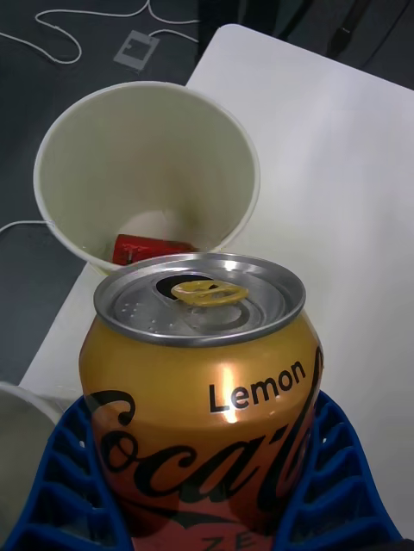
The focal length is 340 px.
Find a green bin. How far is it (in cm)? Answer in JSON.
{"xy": [228, 139], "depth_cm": 35.1}
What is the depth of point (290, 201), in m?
0.587
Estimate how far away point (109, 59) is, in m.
1.608
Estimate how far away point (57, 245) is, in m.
1.308
